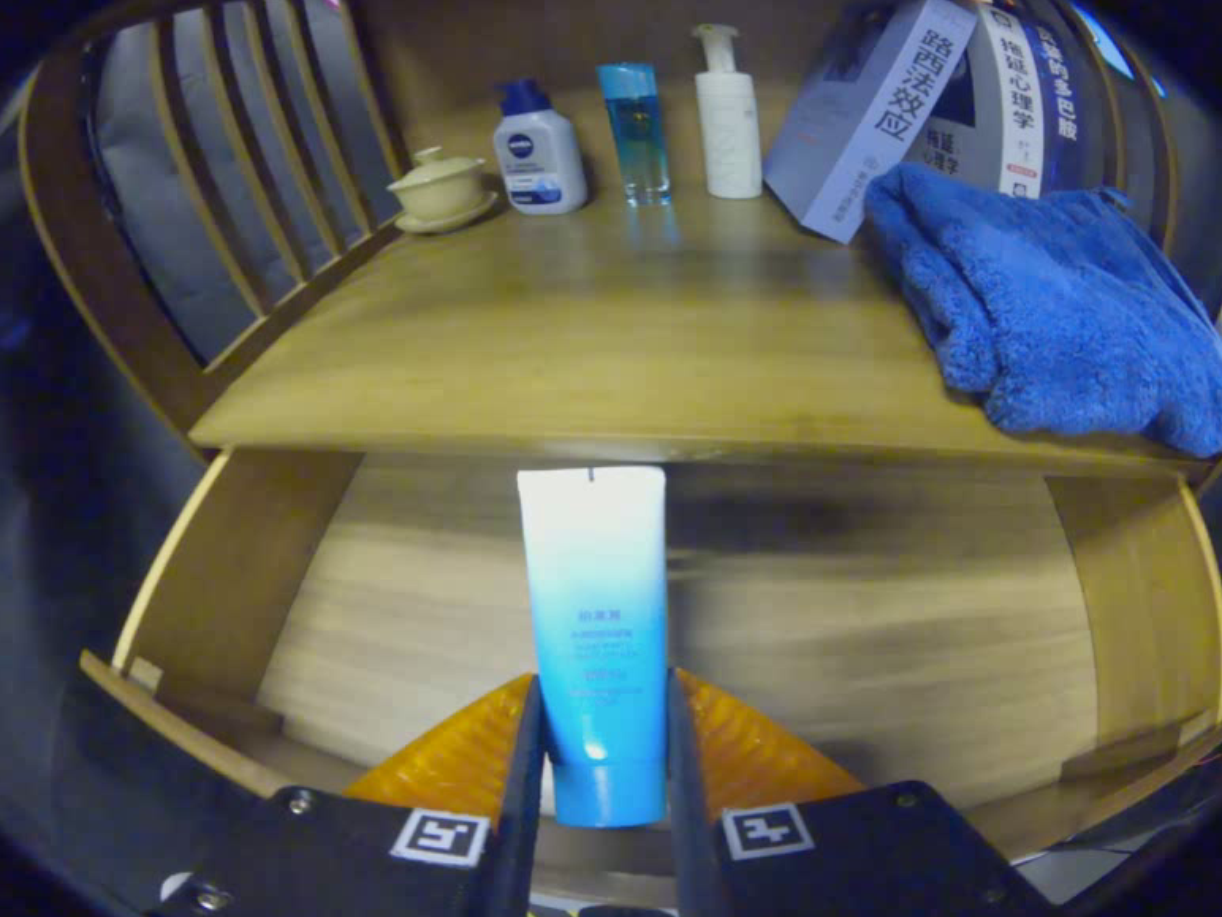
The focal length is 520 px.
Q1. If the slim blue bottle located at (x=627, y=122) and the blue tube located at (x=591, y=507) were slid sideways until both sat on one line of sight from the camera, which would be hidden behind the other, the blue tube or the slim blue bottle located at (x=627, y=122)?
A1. the slim blue bottle

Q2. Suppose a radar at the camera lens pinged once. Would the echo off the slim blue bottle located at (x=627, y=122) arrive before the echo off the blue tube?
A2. no

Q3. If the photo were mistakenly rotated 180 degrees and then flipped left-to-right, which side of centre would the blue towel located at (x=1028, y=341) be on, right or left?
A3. right

